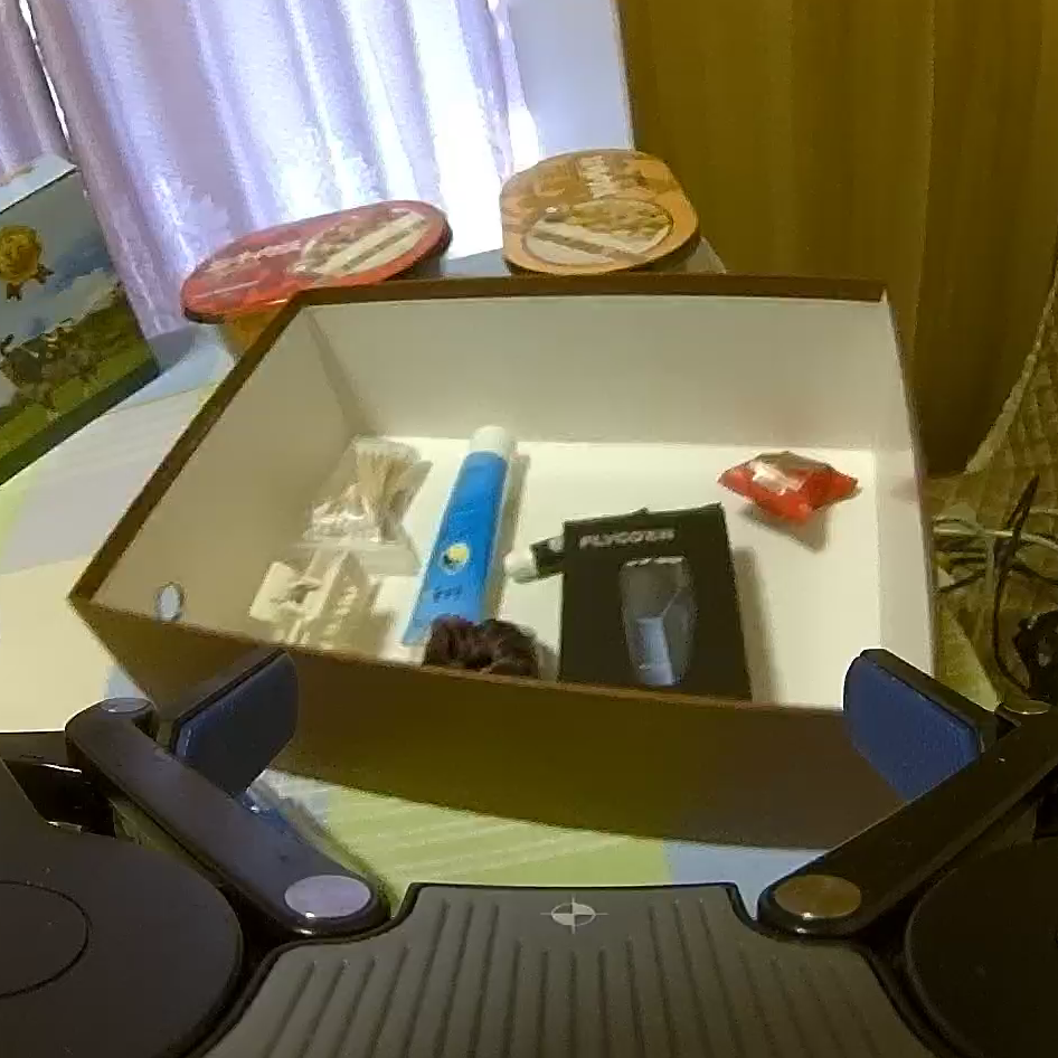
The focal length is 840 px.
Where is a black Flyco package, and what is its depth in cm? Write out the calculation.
Position in the image: (651, 617)
Edges: (561, 602), (737, 602)
Span in the image = 737 - 561 = 176 px
Actual span ≈ 7.5 cm
Depth = focal length · actual span / span in the image = 840 · 7.5 / 176 = 35.8 cm
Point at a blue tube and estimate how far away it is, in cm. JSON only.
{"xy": [459, 567], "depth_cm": 41.5}
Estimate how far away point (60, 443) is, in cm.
57.6
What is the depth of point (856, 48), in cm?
62.6
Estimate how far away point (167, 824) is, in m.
0.06
